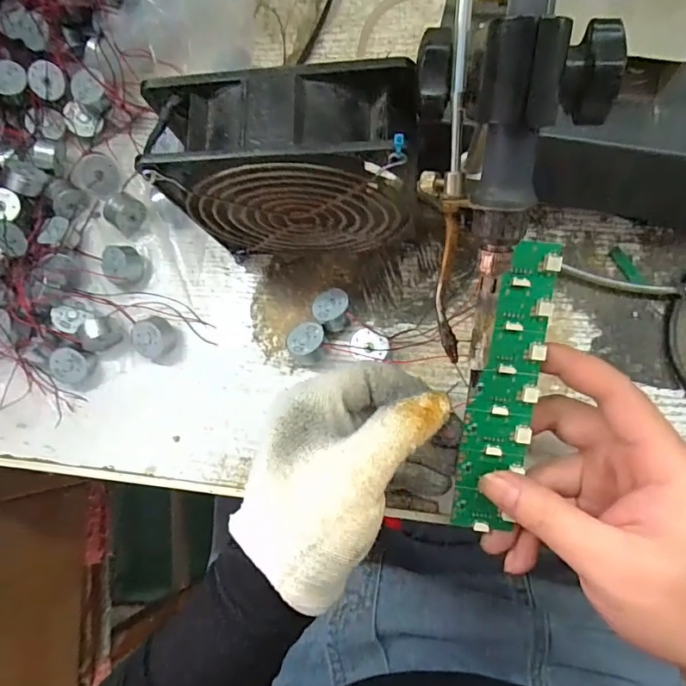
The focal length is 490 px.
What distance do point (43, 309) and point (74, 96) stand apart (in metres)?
0.145

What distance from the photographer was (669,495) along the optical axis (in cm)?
20.0

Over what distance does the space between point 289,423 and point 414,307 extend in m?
0.120

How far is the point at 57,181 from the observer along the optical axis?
1.084 ft

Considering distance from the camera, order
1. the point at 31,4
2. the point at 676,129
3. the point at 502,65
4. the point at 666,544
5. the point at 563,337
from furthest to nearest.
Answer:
the point at 31,4 > the point at 563,337 > the point at 676,129 > the point at 666,544 > the point at 502,65

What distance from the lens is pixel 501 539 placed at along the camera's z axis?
0.242 meters

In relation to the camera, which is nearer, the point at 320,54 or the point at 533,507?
the point at 533,507

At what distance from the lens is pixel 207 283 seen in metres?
0.325

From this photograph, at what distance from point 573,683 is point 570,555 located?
0.715ft

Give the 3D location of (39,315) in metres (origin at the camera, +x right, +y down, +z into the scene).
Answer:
(-0.190, -0.017, 0.309)

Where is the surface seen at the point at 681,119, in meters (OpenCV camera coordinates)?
(0.160, -0.105, 0.233)

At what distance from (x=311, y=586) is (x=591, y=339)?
20.5 centimetres

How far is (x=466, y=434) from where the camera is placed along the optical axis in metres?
0.235

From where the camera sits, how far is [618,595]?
19.7 centimetres

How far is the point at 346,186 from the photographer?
0.725ft

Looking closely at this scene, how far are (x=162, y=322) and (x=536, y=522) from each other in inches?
9.46

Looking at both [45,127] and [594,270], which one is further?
[45,127]

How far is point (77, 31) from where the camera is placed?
13.72 inches

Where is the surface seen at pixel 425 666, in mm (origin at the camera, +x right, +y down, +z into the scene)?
(62, 244, 372)

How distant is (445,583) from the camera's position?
38.7cm

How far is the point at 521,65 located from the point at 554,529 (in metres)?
0.179

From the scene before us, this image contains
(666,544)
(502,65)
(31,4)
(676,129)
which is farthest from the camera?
(31,4)

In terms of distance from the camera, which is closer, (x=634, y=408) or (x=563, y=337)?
(x=634, y=408)
